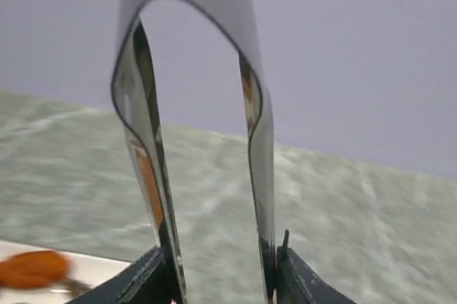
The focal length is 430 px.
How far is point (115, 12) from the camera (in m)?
0.450
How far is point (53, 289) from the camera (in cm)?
37.9
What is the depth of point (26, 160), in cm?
47.1
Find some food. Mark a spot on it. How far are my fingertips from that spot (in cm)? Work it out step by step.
Where the fingertips would meet: at (224, 254), depth: about 14.9 cm
Food: at (26, 271), depth: about 36.7 cm
Forward = object depth - fingertip depth = 36.7 - 14.9 = 21.8 cm
Right of the fingertips: about -17.8 cm
Down from the fingertips: about 4.1 cm
Straight-line distance = sqrt(forward^2 + right^2 + down^2) = sqrt(21.8^2 + (-17.8)^2 + 4.1^2) = 28.4 cm
